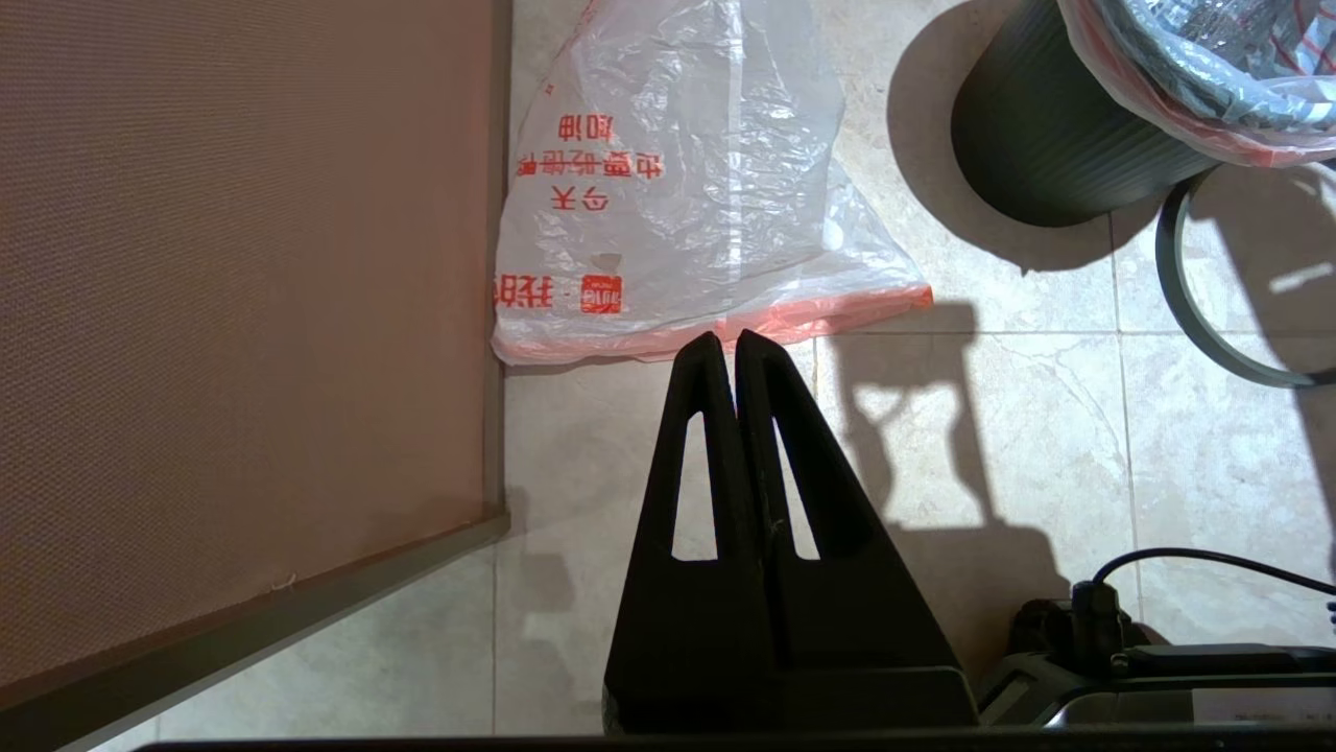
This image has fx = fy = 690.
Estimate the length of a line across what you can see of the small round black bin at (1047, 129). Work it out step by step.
Real size ≈ 17.7 cm
Edges: (978, 60), (1124, 206)
Apparent size = √((1124 − 978)² + (206 − 60)²) = 206 px
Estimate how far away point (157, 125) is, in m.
0.221
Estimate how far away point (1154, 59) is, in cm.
40.9
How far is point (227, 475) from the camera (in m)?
0.255
